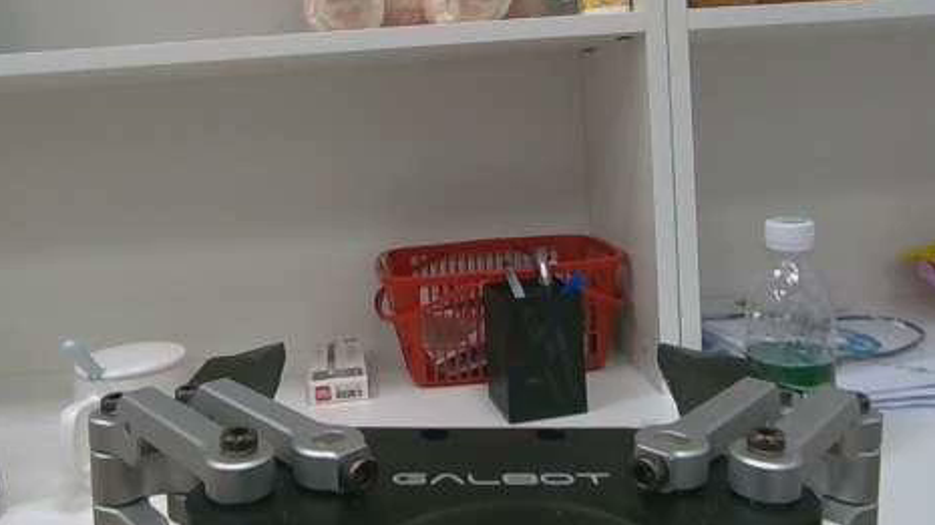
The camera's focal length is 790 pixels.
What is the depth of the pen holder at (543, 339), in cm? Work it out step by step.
Real span ≈ 8.9 cm
Edge pixels: (485, 339), (586, 339)
Span in pixels = 586 - 485 = 101 px
Depth = focal length · real span / span in pixels = 790 · 8.9 / 101 = 69.6 cm
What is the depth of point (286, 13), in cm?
90.0
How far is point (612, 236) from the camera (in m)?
0.851
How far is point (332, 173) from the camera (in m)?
0.920
